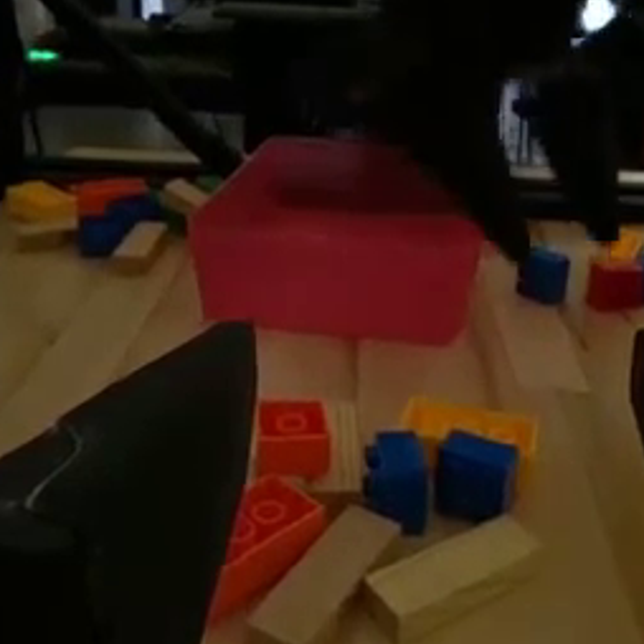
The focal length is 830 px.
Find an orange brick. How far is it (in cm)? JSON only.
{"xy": [292, 422], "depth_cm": 36.8}
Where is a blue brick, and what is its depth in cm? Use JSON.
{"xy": [477, 462], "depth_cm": 35.1}
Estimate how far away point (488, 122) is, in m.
0.33
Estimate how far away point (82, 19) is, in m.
0.71
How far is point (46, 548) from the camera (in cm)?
5.5
